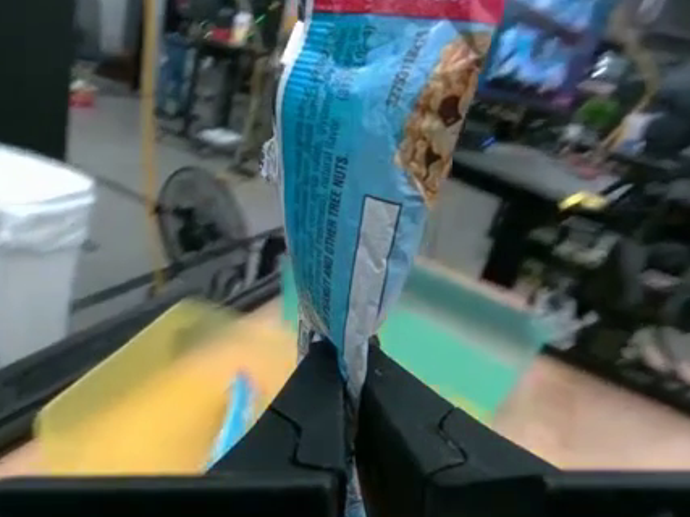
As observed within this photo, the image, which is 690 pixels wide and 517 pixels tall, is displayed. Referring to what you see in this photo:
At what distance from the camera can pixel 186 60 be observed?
4.29m

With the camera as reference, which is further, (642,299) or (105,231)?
(105,231)

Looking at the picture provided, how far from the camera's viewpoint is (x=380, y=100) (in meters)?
0.08

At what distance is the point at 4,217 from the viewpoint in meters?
1.25

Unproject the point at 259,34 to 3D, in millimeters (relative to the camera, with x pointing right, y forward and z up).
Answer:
(-663, 3974, 1712)

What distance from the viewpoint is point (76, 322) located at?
1871 millimetres

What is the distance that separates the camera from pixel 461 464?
0.198ft

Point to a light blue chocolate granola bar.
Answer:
[374, 151]

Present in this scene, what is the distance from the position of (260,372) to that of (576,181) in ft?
3.10

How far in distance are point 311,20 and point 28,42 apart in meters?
2.29

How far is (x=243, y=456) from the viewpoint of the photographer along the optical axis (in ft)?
0.20

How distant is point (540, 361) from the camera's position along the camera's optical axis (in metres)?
0.68

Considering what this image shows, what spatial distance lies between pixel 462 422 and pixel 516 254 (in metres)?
1.08

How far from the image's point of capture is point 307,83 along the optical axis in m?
0.09

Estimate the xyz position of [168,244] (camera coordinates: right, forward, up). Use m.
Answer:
(-0.726, 2.087, 0.056)

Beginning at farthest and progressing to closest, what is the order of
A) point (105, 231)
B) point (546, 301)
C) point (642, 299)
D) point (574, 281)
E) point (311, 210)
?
point (105, 231) → point (546, 301) → point (574, 281) → point (642, 299) → point (311, 210)

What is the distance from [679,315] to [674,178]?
134 millimetres

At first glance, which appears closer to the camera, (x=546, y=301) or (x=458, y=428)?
(x=458, y=428)
